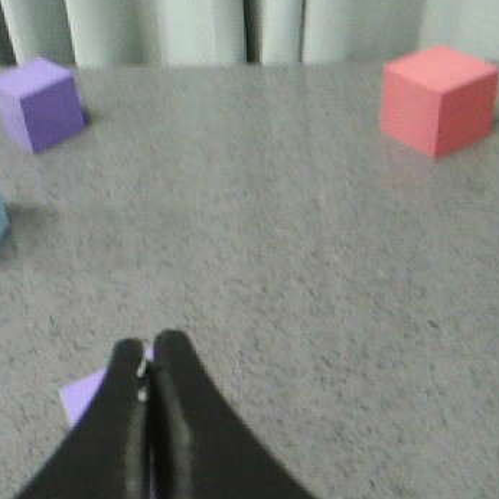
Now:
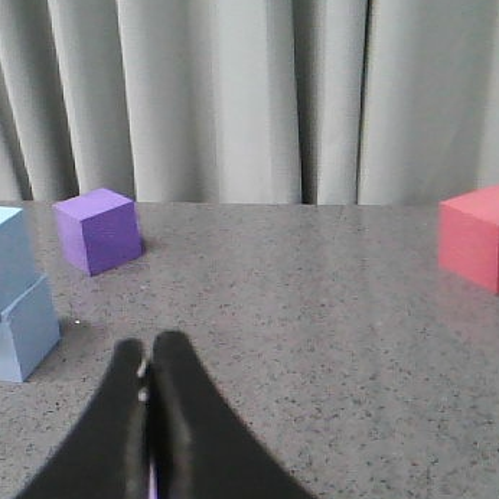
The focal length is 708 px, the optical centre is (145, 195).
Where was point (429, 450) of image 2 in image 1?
[365, 326]
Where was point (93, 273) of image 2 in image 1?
[36, 151]
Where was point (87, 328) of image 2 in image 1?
[35, 212]
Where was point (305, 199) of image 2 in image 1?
[249, 55]
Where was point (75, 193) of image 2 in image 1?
[10, 58]
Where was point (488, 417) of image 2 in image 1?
[421, 289]
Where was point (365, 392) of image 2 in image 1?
[308, 270]
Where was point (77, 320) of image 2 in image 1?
[24, 205]
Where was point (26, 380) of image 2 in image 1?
out of view
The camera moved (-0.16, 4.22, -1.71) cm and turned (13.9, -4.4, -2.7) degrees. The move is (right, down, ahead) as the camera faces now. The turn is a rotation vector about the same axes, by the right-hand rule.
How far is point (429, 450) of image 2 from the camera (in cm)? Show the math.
Same point in image 1: (365, 326)
Lens distortion: small
With the camera's turn undone = (365, 326) rotated by (-13.9, 4.4, 2.7) degrees = (436, 536)
Shift in y = 536 - 450 = 86 px
Pixels from centre = 536 - 195 = 341 px
Depth = (focal length * move down - pixels from centre * move ahead) / shift = (708 * 4.22 - 341 * (-1.71)) / 86 = (2987.76 - (-583.11)) / 86 = 3570.87 / 86 = 41.5 cm
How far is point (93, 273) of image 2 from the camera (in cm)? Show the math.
Same point in image 1: (36, 151)
Lens distortion: small
With the camera's turn undone = (36, 151) rotated by (-13.9, 4.4, 2.7) degrees = (88, 320)
Shift in y = 320 - 273 = 47 px
Pixels from centre = 320 - 195 = 125 px
Depth = (focal length * move down - pixels from centre * move ahead) / shift = (708 * 4.22 - 125 * (-1.71)) / 47 = (2987.76 - (-213.75)) / 47 = 3201.51 / 47 = 68.1 cm
